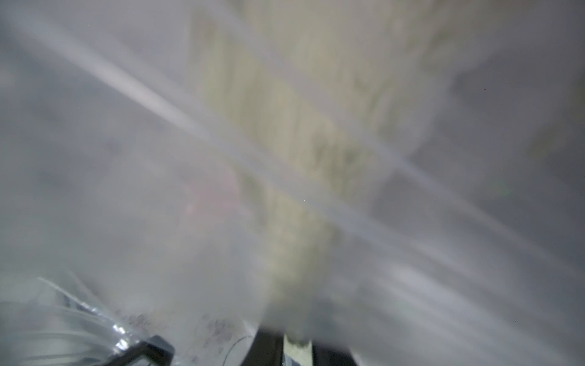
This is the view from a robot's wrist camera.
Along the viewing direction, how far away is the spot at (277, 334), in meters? 0.06 m.
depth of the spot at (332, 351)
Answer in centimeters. 6 cm.
